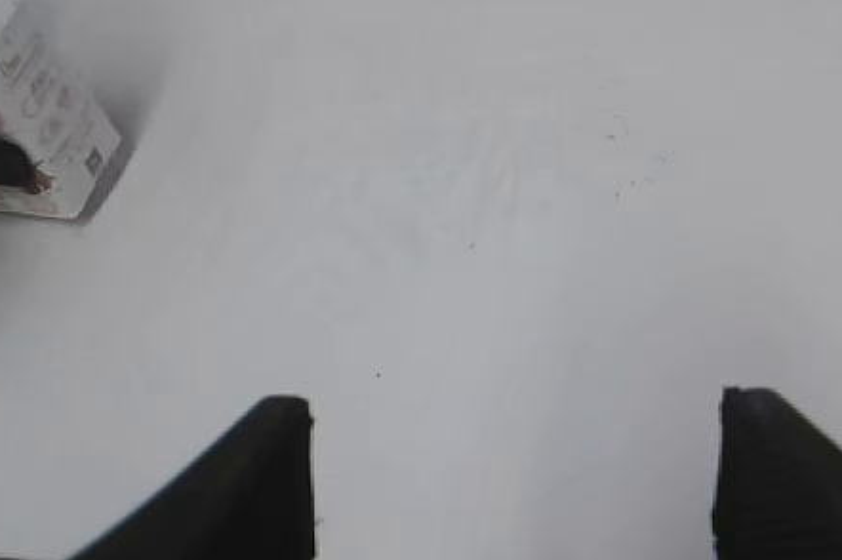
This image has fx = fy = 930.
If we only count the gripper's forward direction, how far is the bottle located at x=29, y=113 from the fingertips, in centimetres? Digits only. 30.4
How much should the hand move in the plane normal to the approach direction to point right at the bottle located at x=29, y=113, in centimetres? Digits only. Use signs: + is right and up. -20.5, -3.4
